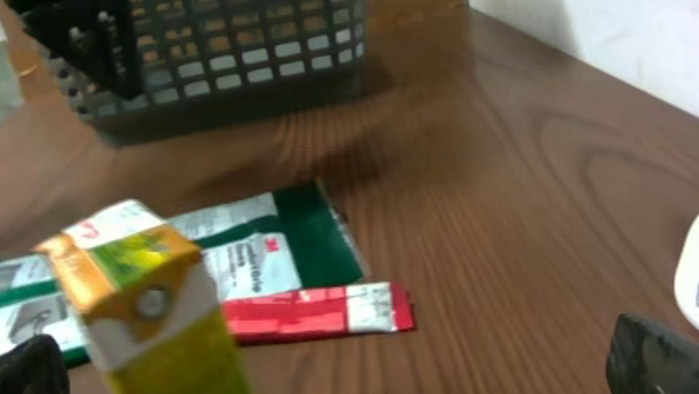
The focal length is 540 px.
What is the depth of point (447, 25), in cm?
85.3
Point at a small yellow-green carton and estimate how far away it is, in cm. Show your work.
Position in the image: (135, 282)
Edges: (109, 381), (225, 325)
Span in pixels = √((225 − 109)² + (381 − 325)²) = 129 px
Actual span ≈ 3.6 cm
Depth = focal length × actual span ÷ span in pixels = 540 × 3.6 ÷ 129 = 15.1 cm
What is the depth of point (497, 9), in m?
0.83
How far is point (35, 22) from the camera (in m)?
0.33
